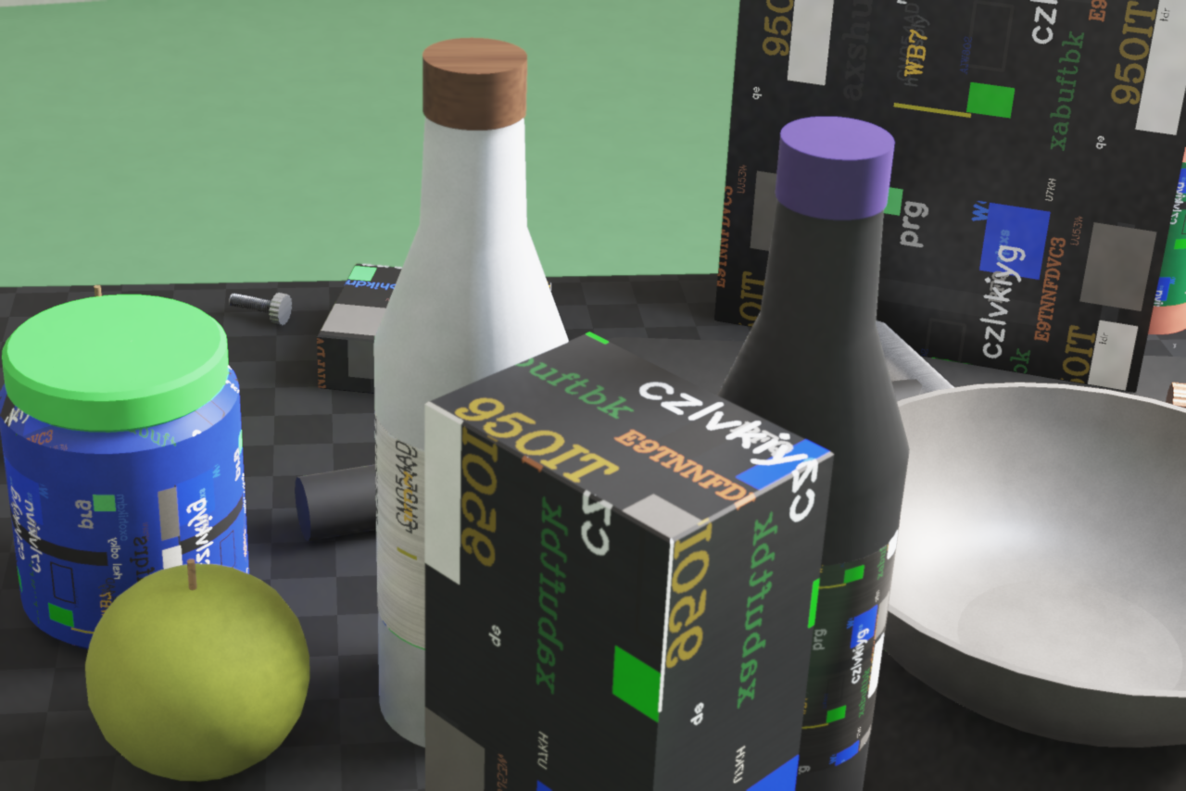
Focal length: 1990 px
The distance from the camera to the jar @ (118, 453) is 64.8 centimeters.
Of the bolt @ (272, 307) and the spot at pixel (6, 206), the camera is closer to the bolt @ (272, 307).
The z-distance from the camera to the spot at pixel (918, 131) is 86.2 centimeters.
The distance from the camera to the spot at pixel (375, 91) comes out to 352.5 centimeters.
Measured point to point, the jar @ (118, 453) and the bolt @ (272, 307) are 26.4 centimeters apart.
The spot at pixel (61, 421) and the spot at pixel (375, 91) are 293.7 centimeters apart.
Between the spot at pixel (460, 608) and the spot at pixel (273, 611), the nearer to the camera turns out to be the spot at pixel (460, 608).
